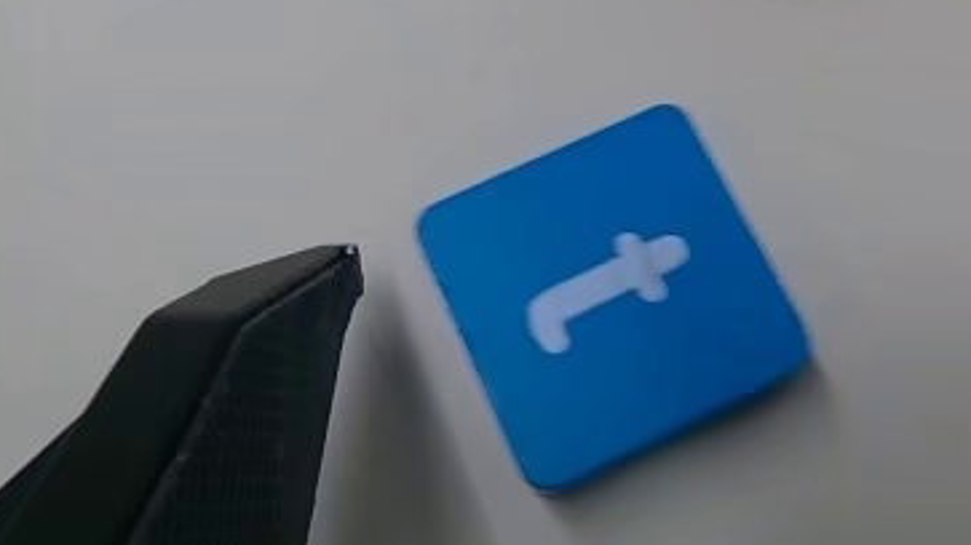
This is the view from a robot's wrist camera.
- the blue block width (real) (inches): 1.2
